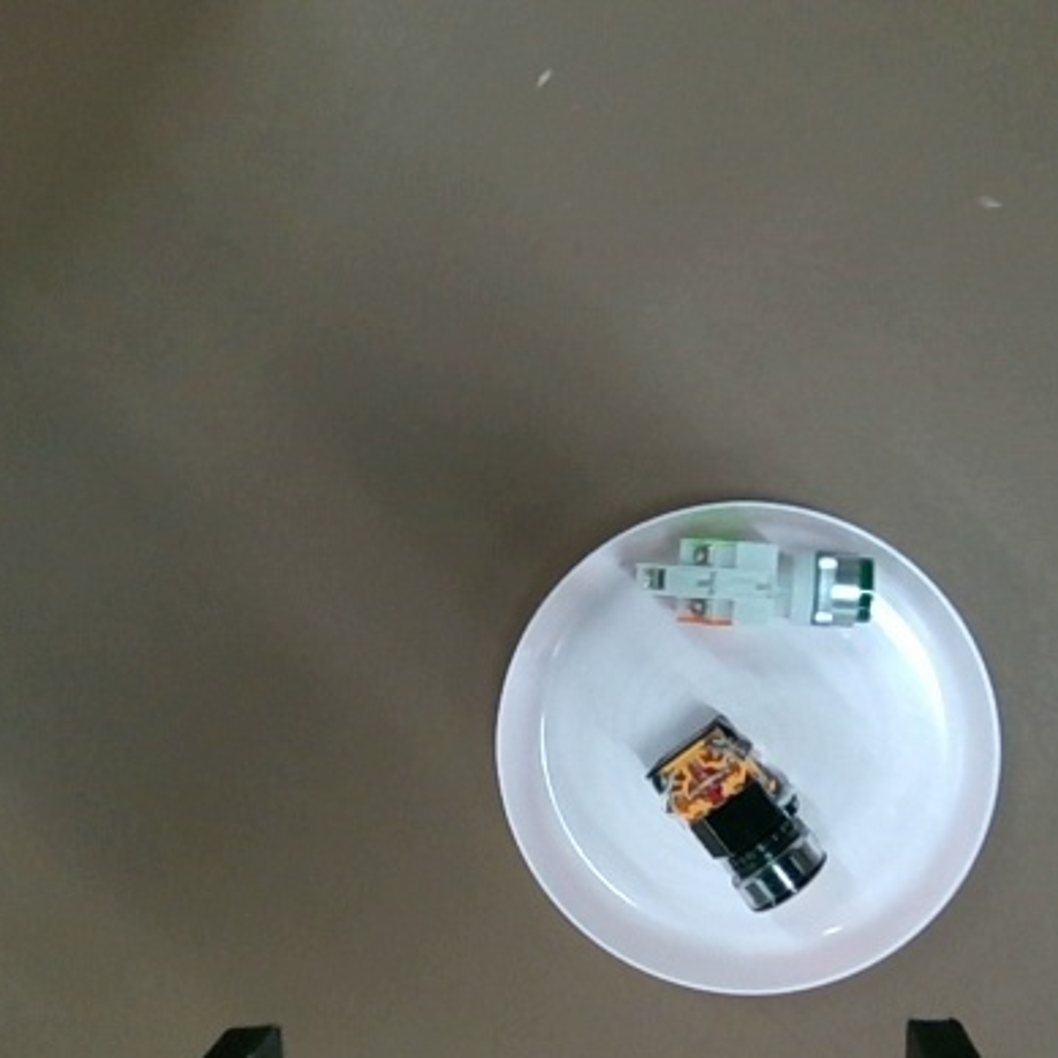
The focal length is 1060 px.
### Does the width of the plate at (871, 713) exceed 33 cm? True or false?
false

